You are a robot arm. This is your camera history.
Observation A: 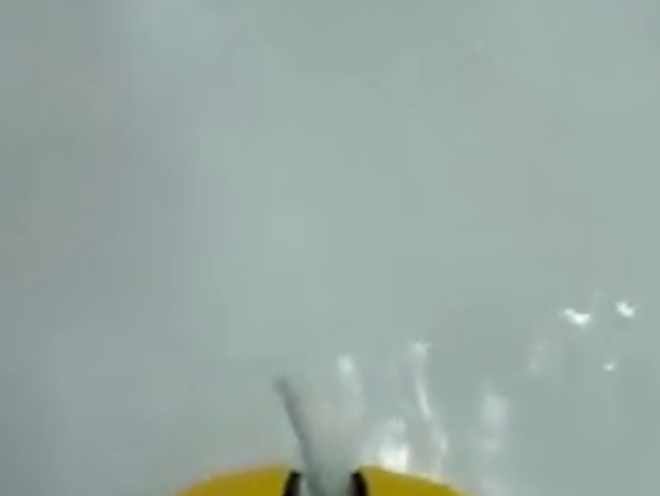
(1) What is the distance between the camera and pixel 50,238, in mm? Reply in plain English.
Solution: About 165 mm.
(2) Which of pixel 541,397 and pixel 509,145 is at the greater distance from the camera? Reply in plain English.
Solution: Pixel 509,145 lies farther out.
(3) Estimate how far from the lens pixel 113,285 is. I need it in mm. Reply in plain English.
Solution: Somewhere near 158 mm.
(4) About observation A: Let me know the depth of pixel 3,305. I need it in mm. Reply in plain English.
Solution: Roughly 143 mm.
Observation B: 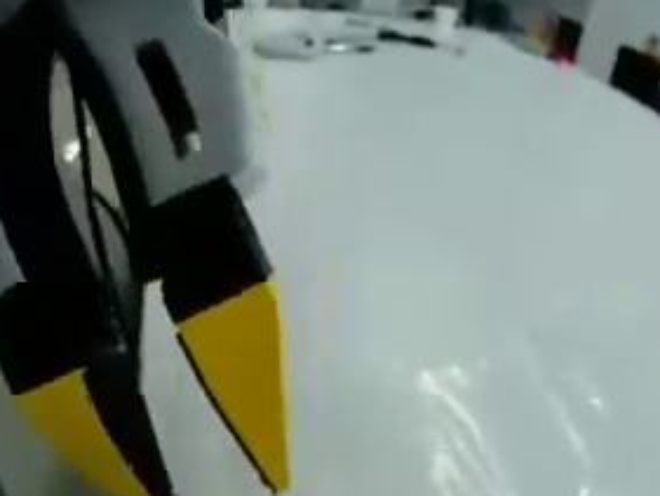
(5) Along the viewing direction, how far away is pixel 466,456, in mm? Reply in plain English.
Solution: Roughly 200 mm from the viewpoint.
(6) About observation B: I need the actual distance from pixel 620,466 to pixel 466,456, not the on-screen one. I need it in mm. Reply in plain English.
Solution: Roughly 89 mm.
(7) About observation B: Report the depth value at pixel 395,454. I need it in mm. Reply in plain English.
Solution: I'd estimate 199 mm.
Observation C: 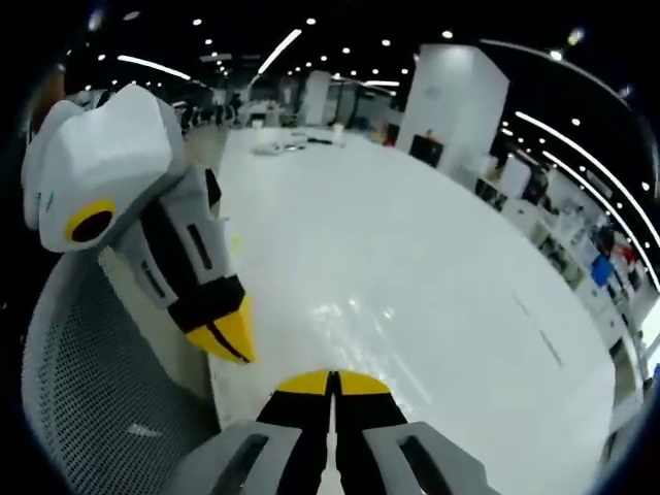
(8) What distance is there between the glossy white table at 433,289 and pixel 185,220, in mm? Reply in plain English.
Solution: The distance is about 352 mm.
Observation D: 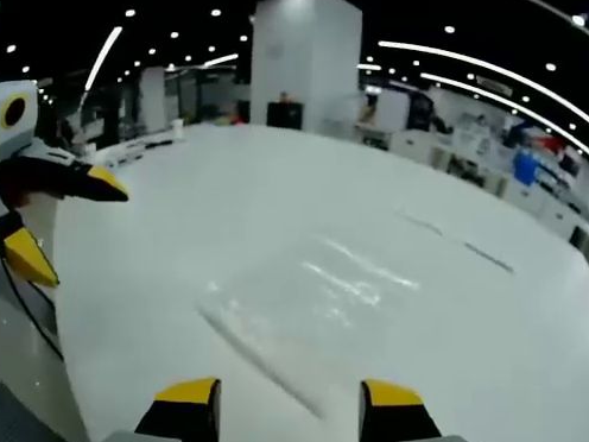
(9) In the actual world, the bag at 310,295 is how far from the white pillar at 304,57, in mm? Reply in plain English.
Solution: Approximately 2688 mm.
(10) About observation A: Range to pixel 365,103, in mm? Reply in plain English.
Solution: The camera is 252 mm from pixel 365,103.
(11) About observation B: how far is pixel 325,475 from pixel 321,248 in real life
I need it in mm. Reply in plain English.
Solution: Around 164 mm.
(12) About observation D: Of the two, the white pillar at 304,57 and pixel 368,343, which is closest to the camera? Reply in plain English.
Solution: Pixel 368,343 is nearer the lens.
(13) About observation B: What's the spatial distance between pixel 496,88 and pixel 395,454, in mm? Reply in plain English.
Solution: 750 mm
